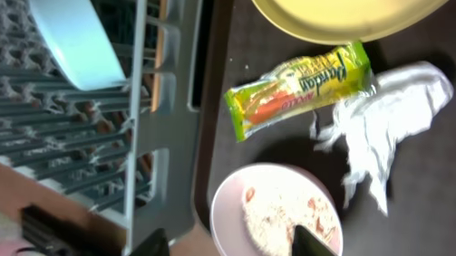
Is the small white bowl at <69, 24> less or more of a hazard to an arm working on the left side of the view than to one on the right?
more
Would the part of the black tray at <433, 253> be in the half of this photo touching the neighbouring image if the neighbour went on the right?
yes
